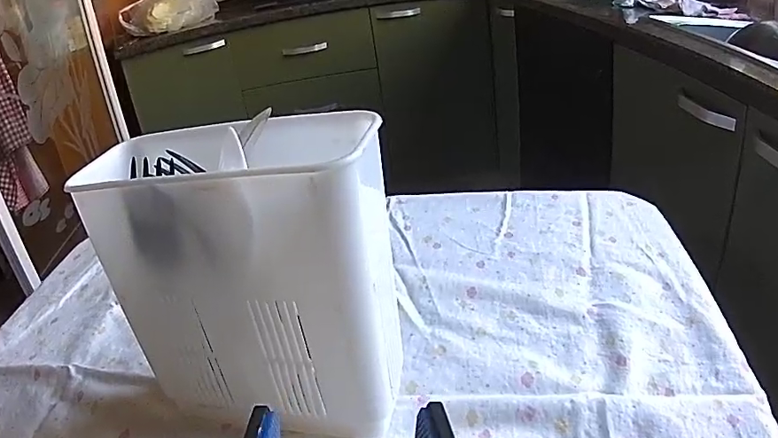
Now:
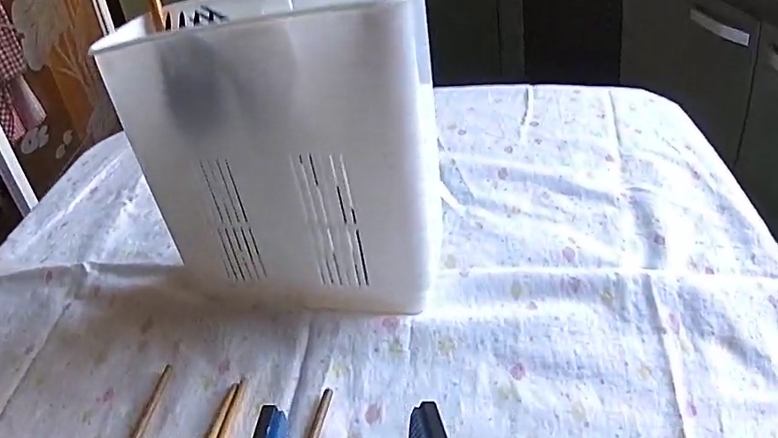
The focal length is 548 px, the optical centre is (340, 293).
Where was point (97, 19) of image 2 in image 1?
[102, 93]
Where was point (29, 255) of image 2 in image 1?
[20, 349]
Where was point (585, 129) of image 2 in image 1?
[559, 240]
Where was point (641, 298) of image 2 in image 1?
[595, 426]
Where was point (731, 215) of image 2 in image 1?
[699, 329]
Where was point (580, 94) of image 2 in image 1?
[558, 199]
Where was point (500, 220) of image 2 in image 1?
[464, 343]
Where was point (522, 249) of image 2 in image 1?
[482, 375]
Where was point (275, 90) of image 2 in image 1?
[231, 242]
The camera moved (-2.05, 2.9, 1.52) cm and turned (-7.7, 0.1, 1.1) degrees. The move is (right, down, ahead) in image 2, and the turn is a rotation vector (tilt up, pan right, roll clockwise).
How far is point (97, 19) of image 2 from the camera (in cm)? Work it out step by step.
Match in image 1: (102, 93)
Lens distortion: too large to triangulate
Depth ≈ 149.1 cm
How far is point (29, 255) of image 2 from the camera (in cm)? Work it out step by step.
Match in image 1: (20, 349)
Lens distortion: too large to triangulate
Depth ≈ 39.6 cm
